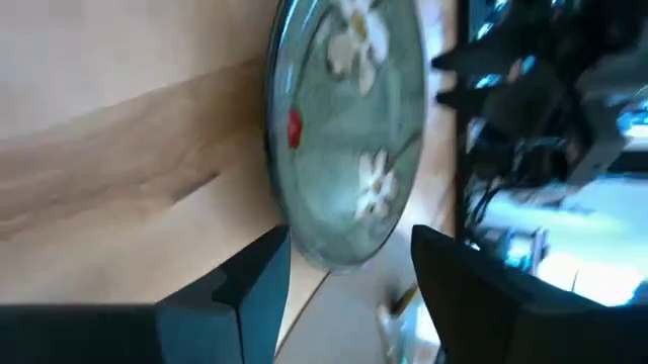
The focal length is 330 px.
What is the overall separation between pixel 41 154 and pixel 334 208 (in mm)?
159

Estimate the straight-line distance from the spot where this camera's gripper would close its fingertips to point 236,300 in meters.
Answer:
0.058

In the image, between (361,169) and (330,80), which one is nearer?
(330,80)

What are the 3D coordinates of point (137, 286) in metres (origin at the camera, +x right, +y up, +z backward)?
(-0.072, -0.039, -0.124)

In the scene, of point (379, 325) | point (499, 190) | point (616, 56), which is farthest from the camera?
point (499, 190)

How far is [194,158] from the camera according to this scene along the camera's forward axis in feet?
0.452

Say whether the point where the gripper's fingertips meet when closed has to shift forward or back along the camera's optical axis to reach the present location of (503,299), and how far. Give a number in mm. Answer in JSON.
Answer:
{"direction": "back", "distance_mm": 48}

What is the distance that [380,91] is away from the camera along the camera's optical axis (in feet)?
0.843

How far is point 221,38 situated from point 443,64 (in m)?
0.203

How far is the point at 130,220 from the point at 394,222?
8.41 inches

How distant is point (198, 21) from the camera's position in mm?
131

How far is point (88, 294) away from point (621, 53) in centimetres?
29.7

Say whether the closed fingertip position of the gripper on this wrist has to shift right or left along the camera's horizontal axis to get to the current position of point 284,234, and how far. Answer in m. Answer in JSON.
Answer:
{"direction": "left", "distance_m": 0.022}

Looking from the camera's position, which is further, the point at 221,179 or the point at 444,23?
the point at 444,23

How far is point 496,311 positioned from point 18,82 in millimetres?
132

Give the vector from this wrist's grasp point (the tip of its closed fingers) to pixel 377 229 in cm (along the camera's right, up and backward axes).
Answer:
(3.1, -1.7, -15.8)

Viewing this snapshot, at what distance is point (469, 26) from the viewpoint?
45.3cm

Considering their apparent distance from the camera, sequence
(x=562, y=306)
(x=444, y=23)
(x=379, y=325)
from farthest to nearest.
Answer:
(x=444, y=23)
(x=379, y=325)
(x=562, y=306)

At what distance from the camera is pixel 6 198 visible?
3.57 inches

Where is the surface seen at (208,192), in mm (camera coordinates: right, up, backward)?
(-53, -3, -146)

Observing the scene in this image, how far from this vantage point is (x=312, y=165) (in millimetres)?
198

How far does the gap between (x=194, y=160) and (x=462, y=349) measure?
0.386ft

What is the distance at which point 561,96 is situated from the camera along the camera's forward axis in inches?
8.39

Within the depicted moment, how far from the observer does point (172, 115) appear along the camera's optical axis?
0.127 meters

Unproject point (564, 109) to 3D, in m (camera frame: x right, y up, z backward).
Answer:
(0.157, 0.050, -0.215)

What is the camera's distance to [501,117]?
0.778ft
